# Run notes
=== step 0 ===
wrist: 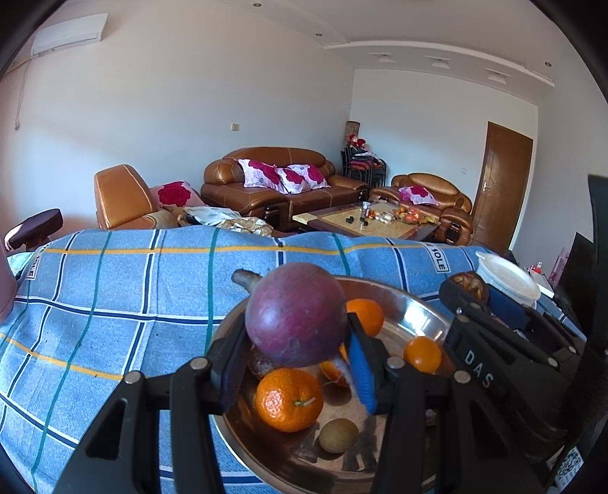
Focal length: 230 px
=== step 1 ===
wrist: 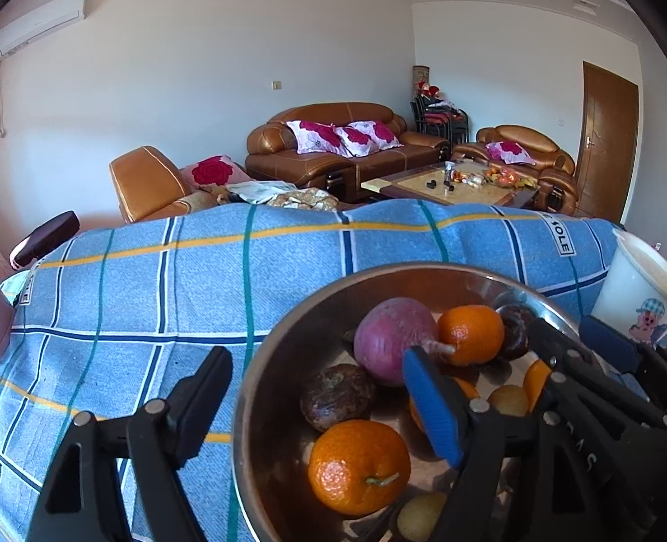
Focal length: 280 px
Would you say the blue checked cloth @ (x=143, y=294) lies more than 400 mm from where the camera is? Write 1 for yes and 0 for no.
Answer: 0
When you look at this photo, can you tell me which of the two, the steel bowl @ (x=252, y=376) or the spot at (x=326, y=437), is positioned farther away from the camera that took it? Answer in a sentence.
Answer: Seen from the camera, of the steel bowl @ (x=252, y=376) and the spot at (x=326, y=437) the further one is the steel bowl @ (x=252, y=376).
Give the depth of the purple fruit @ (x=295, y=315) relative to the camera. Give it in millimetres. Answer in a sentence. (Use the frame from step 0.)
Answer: From the lens, the purple fruit @ (x=295, y=315) is about 84 mm away.
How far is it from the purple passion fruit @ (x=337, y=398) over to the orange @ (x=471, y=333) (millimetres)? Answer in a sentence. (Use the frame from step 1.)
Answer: The purple passion fruit @ (x=337, y=398) and the orange @ (x=471, y=333) sit about 90 mm from each other.
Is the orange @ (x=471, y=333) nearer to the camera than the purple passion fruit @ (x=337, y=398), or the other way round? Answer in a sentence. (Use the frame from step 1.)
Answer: In the depth comparison of the purple passion fruit @ (x=337, y=398) and the orange @ (x=471, y=333), the closer one is the purple passion fruit.
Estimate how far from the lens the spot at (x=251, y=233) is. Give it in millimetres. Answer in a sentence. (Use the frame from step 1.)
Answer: The spot at (x=251, y=233) is at a depth of 212 mm.
